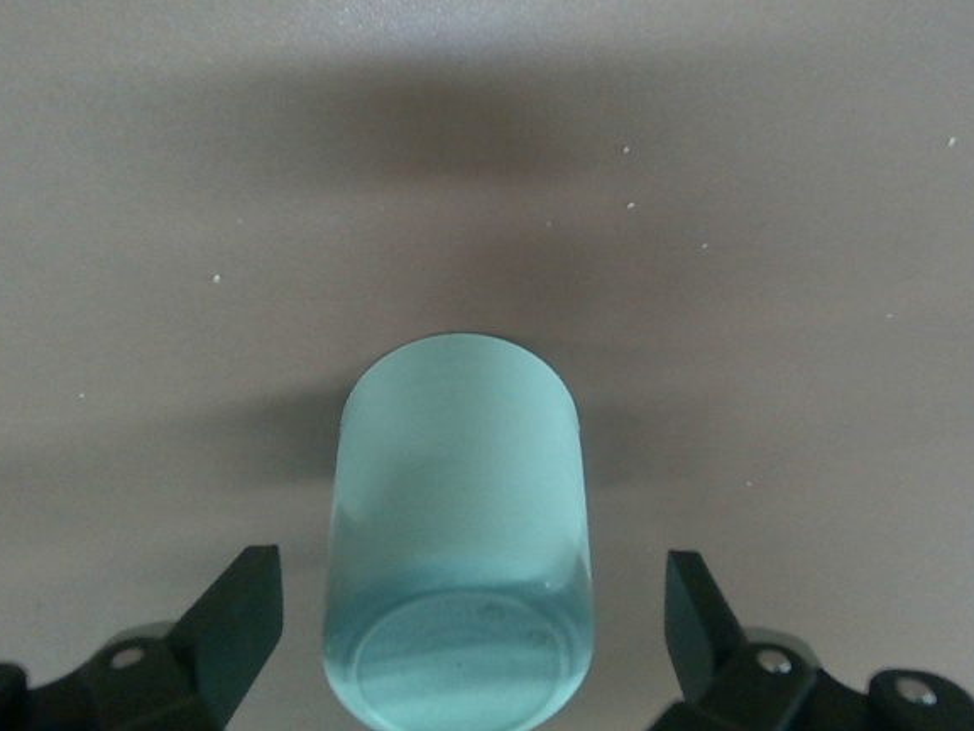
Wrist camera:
Robot, is the mint green cup at (460, 616) under 7 centimetres from your finger tips? Format: JSON
Answer: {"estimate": true}
